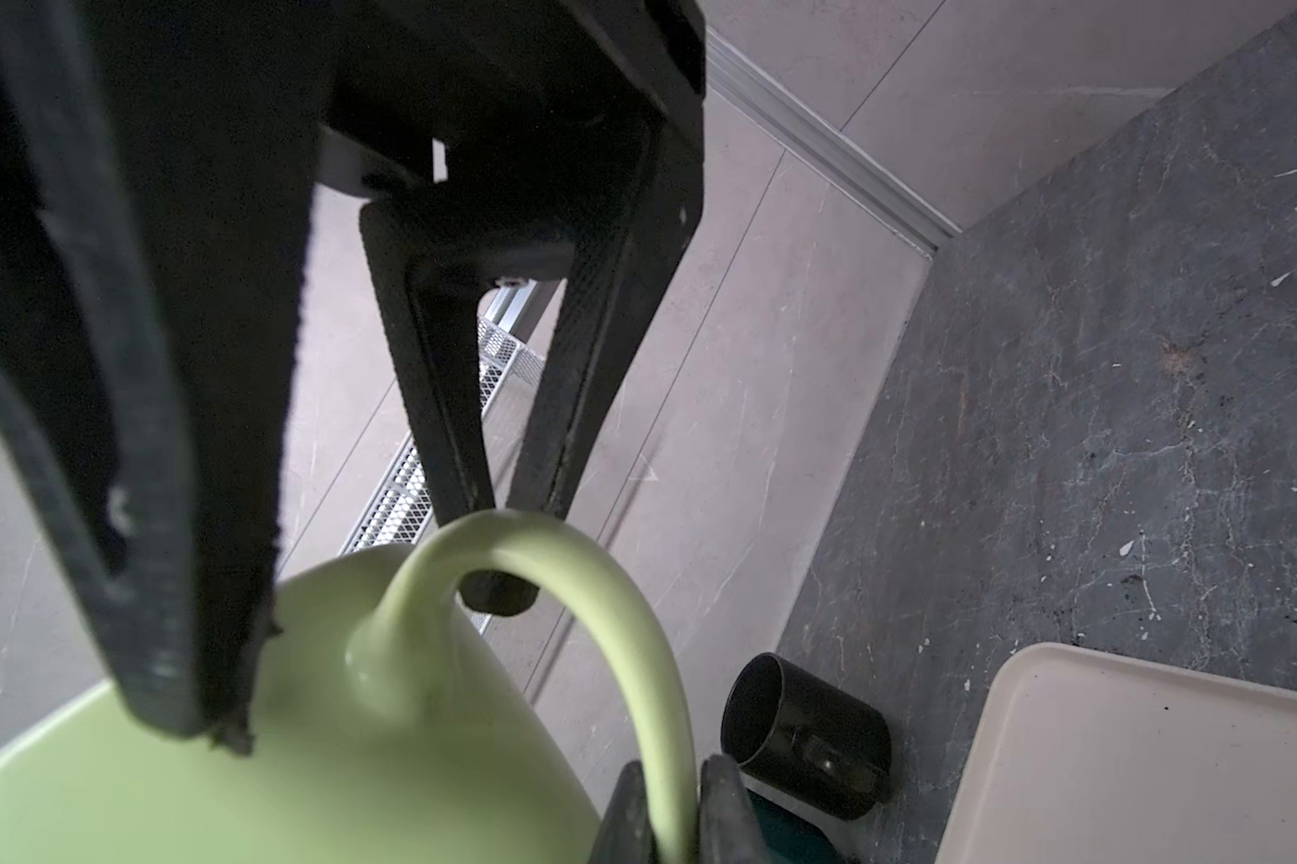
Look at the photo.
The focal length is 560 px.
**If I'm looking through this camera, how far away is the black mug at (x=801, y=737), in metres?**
Maybe 0.375 metres.

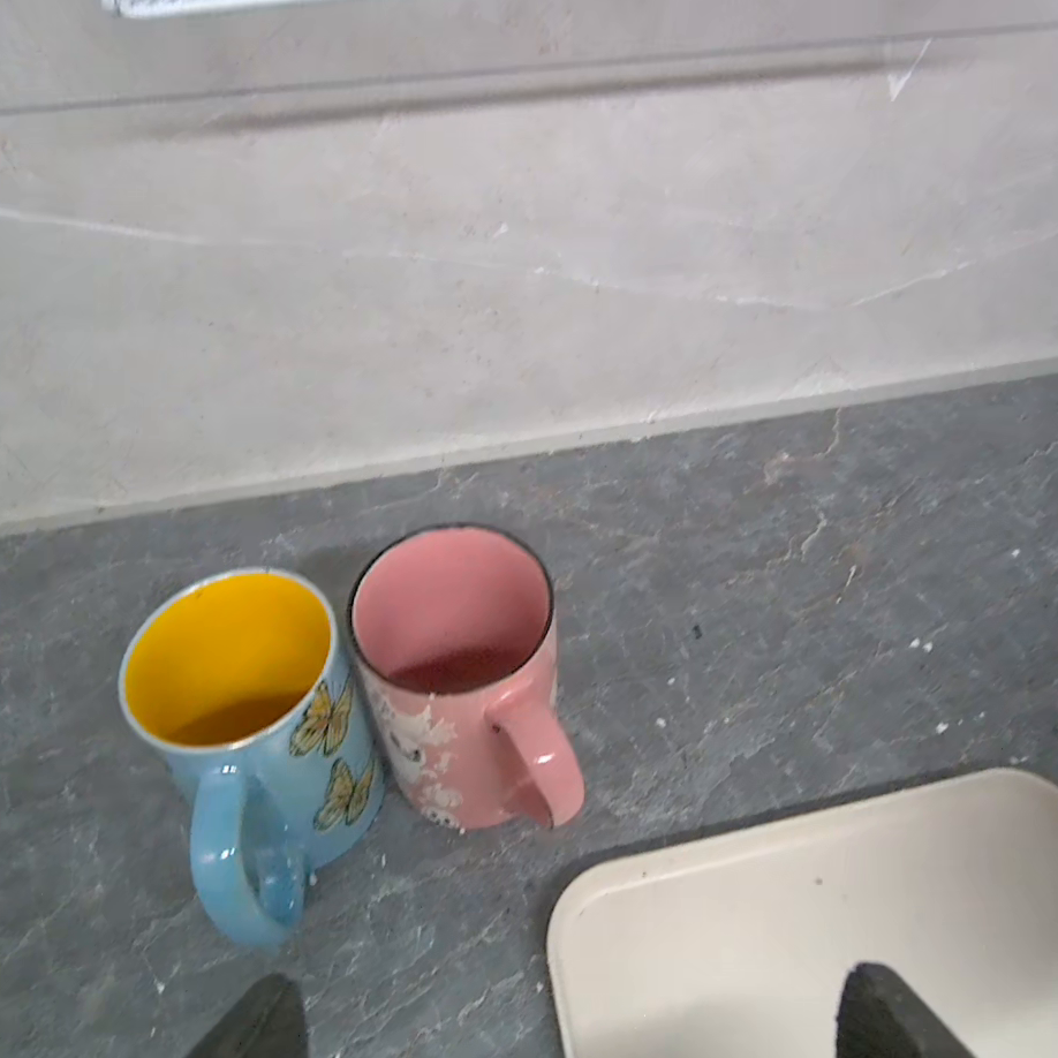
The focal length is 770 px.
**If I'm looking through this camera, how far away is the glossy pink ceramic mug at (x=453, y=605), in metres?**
Maybe 0.375 metres.

